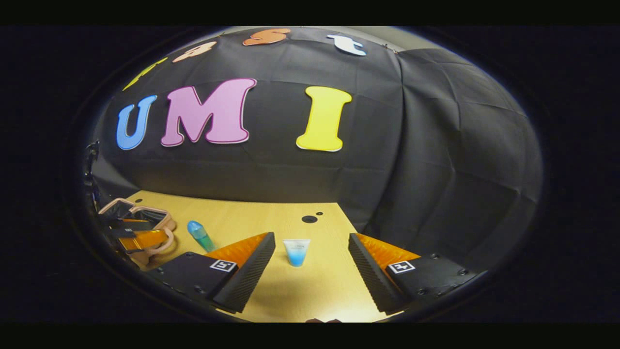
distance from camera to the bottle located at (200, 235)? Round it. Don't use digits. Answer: ten inches
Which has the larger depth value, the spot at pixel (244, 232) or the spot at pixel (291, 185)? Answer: the spot at pixel (291, 185)
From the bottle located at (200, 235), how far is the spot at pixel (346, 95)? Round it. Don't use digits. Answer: twenty-six inches
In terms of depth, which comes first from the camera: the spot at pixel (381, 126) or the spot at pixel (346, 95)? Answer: the spot at pixel (346, 95)
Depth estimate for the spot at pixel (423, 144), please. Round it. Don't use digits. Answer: twenty-one inches
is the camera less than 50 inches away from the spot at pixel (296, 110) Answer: yes
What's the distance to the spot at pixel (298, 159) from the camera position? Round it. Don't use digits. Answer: twenty-two inches
